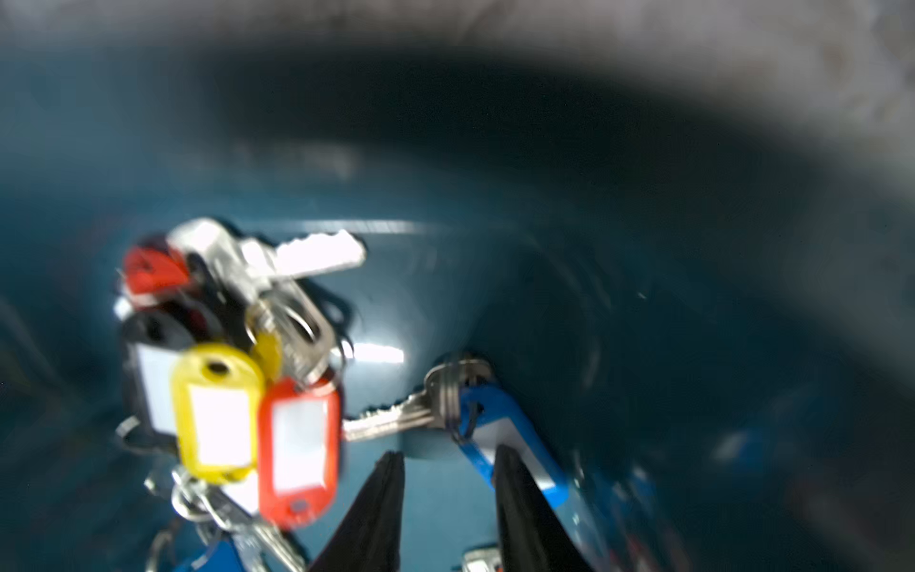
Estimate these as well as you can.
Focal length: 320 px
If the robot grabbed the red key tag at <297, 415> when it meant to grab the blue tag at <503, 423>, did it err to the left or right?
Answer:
left
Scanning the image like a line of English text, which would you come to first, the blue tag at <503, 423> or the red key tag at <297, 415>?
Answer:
the red key tag
